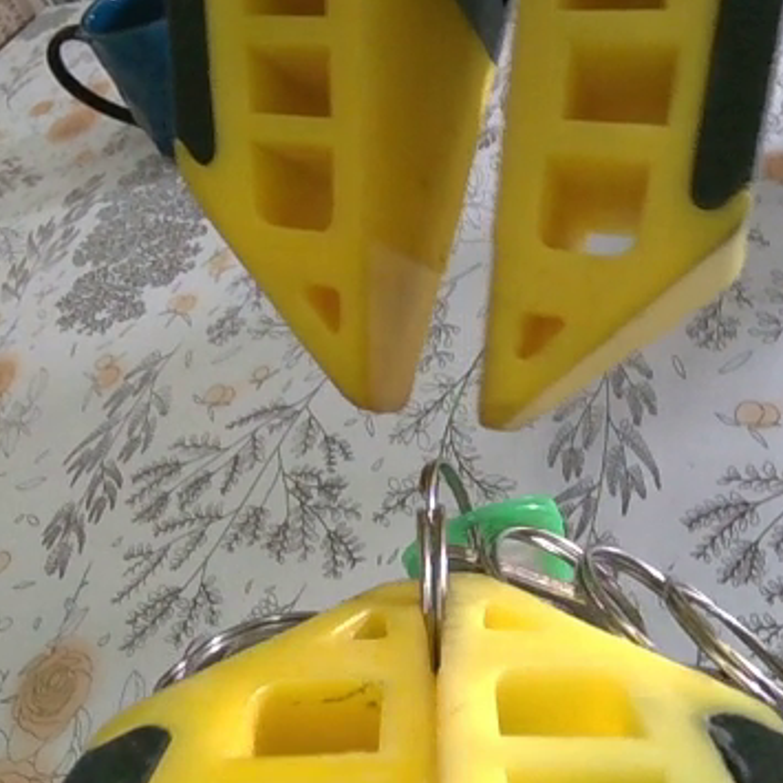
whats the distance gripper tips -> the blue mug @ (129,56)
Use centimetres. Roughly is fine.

41 cm.

